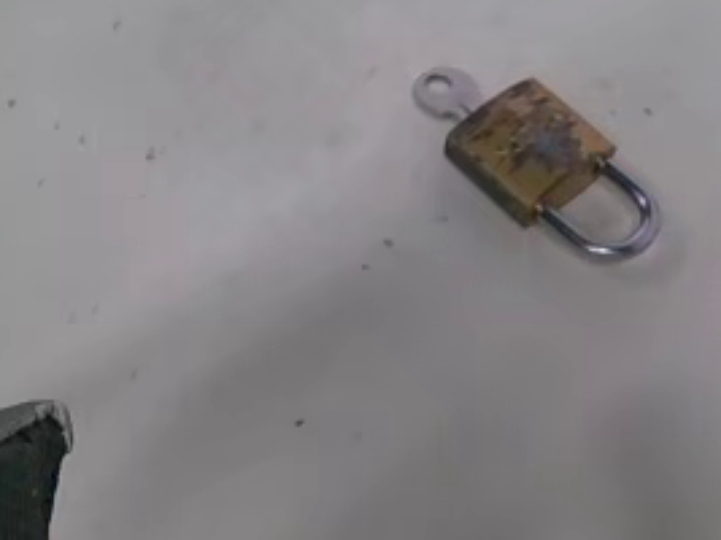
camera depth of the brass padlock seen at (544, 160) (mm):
200
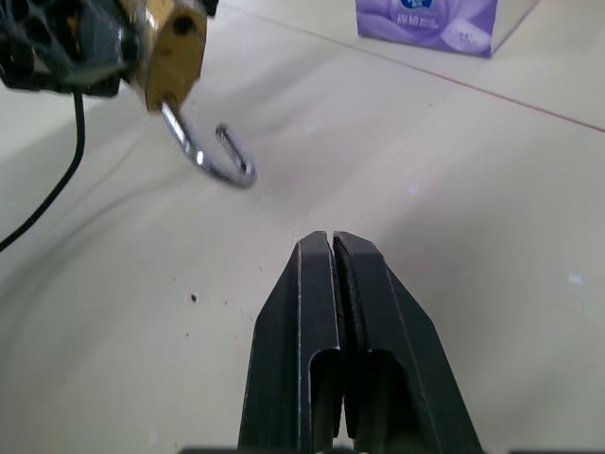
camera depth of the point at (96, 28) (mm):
124
